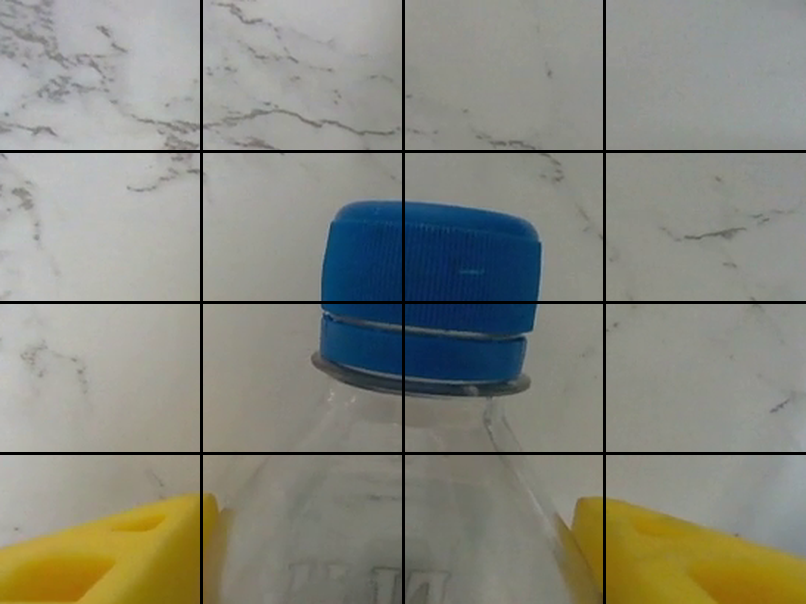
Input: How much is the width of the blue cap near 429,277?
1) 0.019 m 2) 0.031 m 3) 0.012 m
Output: 2
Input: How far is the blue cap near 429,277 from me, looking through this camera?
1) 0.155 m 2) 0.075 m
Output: 2
